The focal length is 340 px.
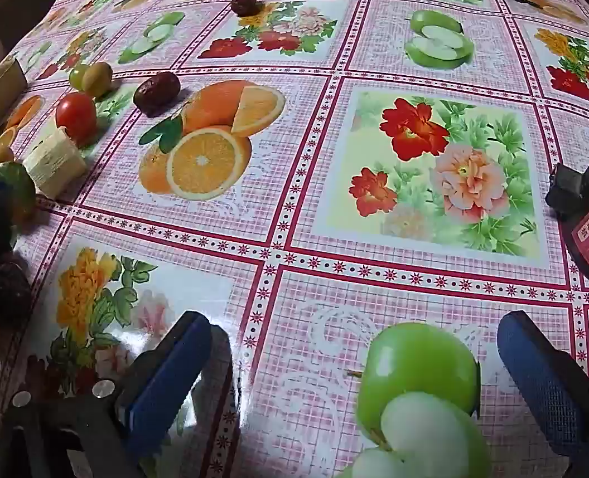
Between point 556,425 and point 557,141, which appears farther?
point 557,141

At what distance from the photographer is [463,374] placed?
0.10 m

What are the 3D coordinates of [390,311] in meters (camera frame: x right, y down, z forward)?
(0.033, 0.026, 0.114)

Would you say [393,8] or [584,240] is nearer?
[584,240]

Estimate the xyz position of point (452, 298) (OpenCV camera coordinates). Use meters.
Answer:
(0.055, 0.022, 0.112)

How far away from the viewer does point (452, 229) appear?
126 mm

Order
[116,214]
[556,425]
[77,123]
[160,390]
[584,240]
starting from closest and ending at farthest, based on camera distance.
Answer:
[556,425] < [160,390] < [584,240] < [116,214] < [77,123]

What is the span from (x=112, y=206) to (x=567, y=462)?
8.84 inches

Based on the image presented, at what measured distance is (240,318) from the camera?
0.12m

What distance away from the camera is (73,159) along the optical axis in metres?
0.16

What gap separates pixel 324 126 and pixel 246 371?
0.387 feet

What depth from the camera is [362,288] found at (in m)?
0.12

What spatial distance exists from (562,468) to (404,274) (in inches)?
3.82

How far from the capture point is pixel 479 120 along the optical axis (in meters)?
0.15

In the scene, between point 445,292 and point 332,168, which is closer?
point 445,292

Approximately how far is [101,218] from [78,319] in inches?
2.10

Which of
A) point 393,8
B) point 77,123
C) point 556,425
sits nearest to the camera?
point 556,425

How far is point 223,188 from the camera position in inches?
6.04

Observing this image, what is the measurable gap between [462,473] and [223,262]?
11.5 cm

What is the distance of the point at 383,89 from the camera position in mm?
173

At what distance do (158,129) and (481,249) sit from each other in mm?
180

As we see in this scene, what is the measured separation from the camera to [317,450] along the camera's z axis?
93 mm

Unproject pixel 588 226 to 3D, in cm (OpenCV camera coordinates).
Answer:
(11.0, -0.3, 9.5)
